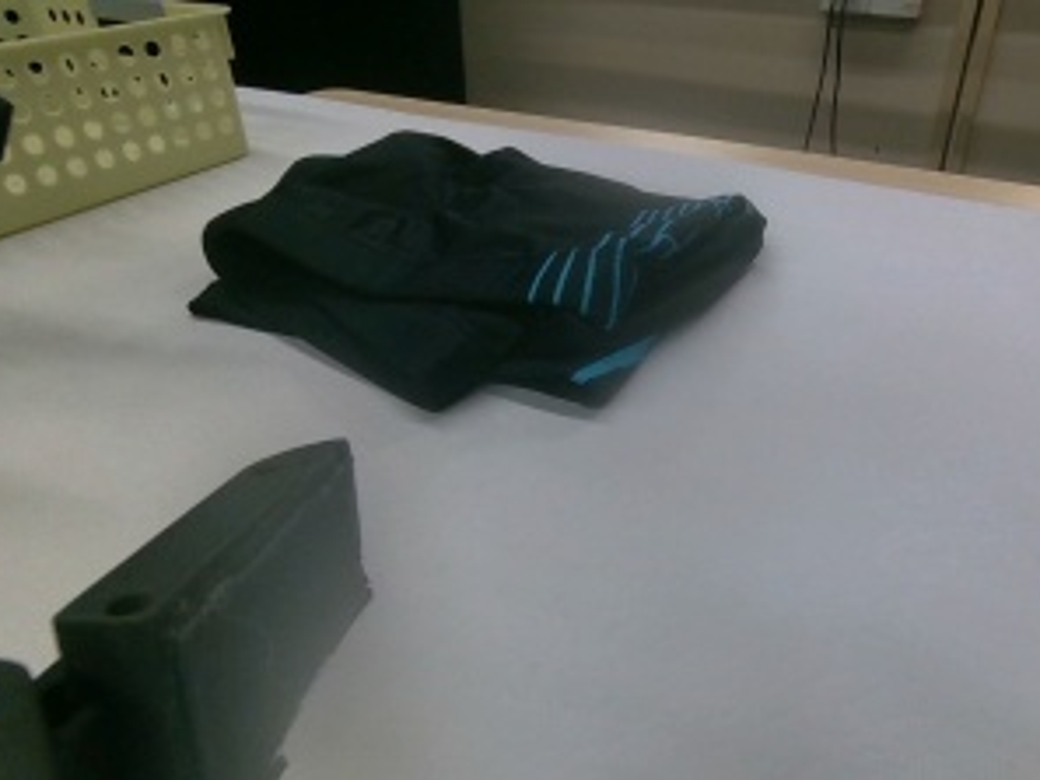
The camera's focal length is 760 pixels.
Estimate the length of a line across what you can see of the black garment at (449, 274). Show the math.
Actual size ≈ 18.6 cm
Edge pixels: (209, 226), (676, 321)
Size in pixels = √((676 - 209)² + (321 - 226)²) = 477 px
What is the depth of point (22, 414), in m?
0.252
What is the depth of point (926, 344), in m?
0.281
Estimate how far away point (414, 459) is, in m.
0.232
